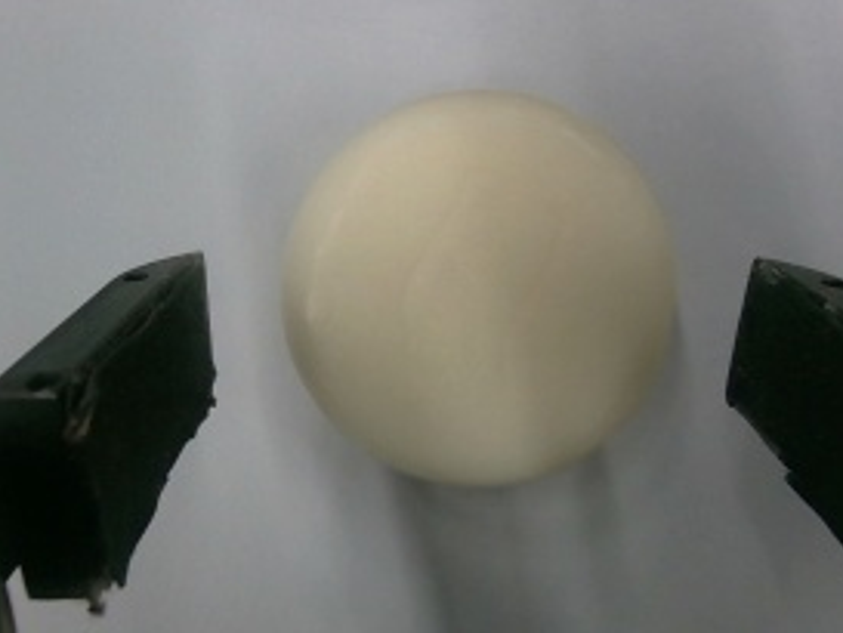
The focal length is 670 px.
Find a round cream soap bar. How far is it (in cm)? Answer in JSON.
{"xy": [480, 294], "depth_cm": 10.4}
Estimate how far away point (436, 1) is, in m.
0.142
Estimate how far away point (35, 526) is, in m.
0.065
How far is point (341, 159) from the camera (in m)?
0.111
